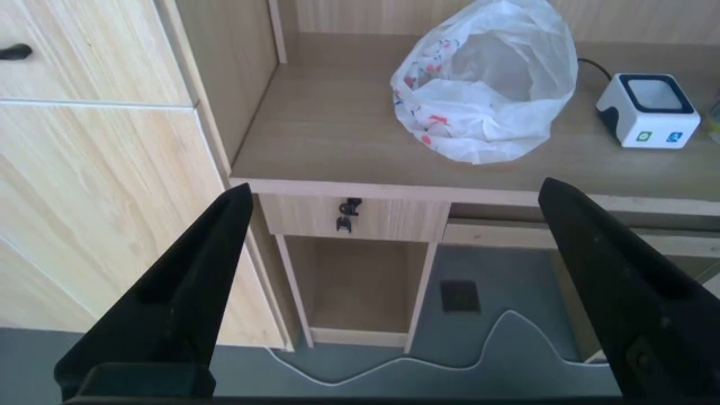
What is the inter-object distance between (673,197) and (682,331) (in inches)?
21.74

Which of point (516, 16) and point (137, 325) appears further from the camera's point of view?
point (516, 16)

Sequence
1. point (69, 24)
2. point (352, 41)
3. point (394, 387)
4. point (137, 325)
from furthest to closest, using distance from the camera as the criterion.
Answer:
point (394, 387)
point (352, 41)
point (69, 24)
point (137, 325)

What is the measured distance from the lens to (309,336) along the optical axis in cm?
96.2

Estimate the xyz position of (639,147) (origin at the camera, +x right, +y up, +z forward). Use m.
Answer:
(0.418, 0.099, 0.552)

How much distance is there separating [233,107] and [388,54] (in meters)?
0.35

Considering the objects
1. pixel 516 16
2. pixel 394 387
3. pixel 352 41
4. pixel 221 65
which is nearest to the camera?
pixel 221 65

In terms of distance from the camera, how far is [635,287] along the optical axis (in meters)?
0.08

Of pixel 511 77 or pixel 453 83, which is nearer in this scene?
pixel 453 83

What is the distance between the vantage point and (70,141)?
1.541 feet

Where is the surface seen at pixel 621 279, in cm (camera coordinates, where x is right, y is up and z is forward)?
(6.1, -1.6, 8.6)

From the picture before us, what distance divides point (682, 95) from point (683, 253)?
9.81 inches

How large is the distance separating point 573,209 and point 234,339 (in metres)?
0.94

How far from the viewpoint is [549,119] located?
49.4cm

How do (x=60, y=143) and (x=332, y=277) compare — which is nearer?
(x=60, y=143)

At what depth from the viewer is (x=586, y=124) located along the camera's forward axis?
58.6 centimetres

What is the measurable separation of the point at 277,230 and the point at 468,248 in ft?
2.54

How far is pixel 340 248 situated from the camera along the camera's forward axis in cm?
106.6

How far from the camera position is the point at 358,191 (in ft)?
1.65

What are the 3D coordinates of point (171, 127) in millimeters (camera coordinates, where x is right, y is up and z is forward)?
(-232, 104, 446)

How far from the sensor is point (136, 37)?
367mm

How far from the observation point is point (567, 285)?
1104mm

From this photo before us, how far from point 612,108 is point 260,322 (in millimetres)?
783
